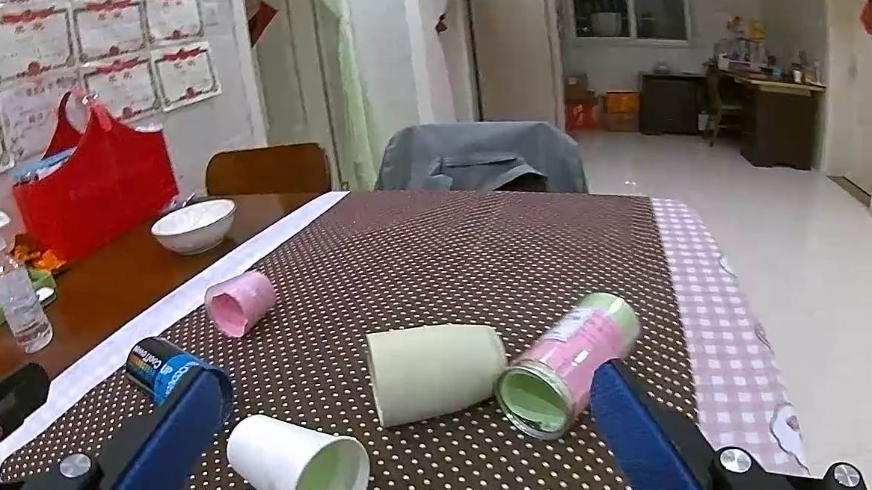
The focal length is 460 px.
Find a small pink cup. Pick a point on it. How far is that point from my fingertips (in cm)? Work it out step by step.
Where the fingertips would meet: at (410, 365), depth ≈ 12.9 cm
Small pink cup: at (239, 302), depth ≈ 49.1 cm
Ahead = object depth - fingertip depth = 49.1 - 12.9 = 36.2 cm
Right of the fingertips ≈ -18.9 cm
Down from the fingertips ≈ 3.6 cm
Total distance = √(ahead² + right² + down²) = √(36.2² + (-18.9)² + 3.6²) = 41.0 cm
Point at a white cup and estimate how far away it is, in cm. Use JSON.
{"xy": [299, 472], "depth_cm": 24.5}
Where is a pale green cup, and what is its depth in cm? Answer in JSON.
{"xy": [434, 373], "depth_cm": 33.6}
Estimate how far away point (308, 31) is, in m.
2.349
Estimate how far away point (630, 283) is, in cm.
50.7
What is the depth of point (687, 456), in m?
0.069
